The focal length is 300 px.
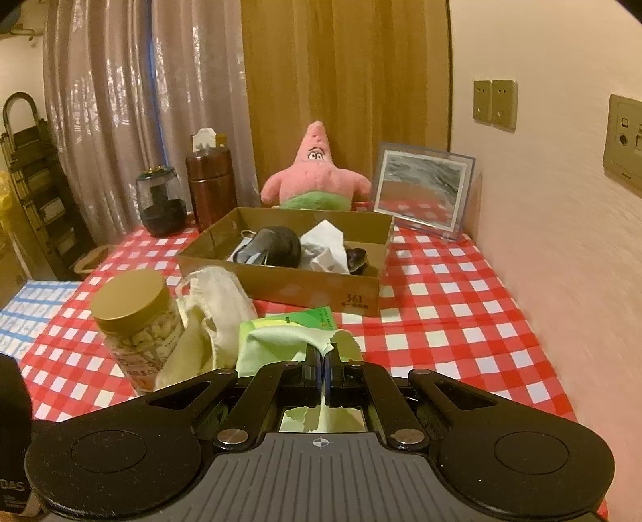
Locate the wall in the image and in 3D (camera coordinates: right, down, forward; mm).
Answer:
[562, 241], at (307, -46, 288)

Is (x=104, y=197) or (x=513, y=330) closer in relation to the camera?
(x=513, y=330)

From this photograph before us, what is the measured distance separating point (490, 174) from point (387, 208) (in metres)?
0.240

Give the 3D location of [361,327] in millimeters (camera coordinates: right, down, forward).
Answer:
(54, 65, 392)

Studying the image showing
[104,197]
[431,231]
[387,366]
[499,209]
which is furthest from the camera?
[104,197]

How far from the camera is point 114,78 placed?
1176mm

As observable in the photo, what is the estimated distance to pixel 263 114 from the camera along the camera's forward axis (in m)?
0.650

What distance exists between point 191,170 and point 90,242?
200.3 cm

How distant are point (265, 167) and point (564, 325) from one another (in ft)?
2.365

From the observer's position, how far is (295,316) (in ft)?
0.972

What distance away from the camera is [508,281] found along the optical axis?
1.426 ft

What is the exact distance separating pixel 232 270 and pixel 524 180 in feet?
1.537

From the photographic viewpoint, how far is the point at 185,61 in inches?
47.00

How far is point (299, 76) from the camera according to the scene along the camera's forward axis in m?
0.593

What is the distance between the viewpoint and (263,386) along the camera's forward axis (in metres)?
0.079

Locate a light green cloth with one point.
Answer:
(277, 341)

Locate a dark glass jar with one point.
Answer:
(161,205)

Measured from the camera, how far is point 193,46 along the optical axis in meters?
1.133

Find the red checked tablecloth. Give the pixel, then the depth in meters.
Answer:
[441, 321], 0.387 meters

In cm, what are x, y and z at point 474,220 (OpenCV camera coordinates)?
(32.7, -12.3, 57.4)

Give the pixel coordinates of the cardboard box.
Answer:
(281, 277)

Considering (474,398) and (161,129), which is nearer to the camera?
(474,398)

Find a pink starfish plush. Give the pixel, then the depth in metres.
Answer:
[315, 177], 0.591 metres
